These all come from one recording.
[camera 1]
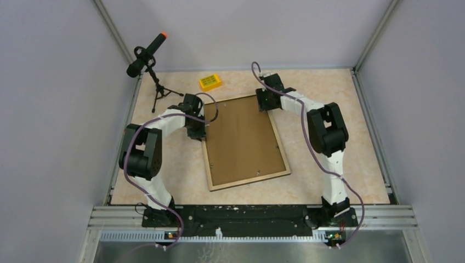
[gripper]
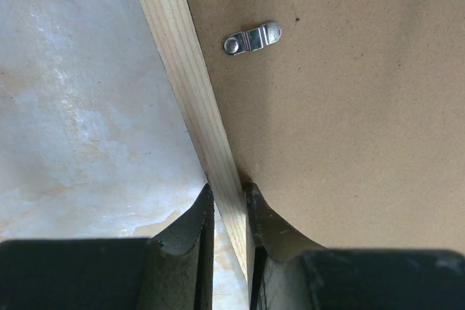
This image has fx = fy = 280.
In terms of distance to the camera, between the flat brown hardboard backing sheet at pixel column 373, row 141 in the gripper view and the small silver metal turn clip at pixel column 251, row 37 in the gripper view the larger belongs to the flat brown hardboard backing sheet.
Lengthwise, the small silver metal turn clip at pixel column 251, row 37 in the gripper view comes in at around 2.5 cm.
